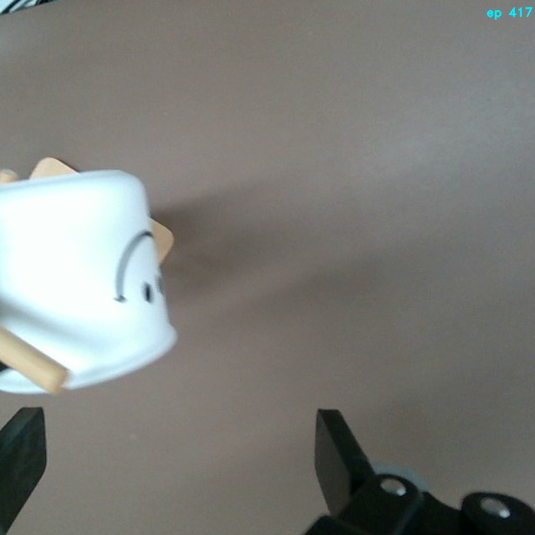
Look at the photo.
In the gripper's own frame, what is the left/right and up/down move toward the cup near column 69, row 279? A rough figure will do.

5 centimeters to the left, 5 centimeters up

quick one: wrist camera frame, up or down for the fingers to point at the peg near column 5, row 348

up

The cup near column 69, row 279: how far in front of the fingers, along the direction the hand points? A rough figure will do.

around 4 centimeters

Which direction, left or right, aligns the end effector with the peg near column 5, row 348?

left

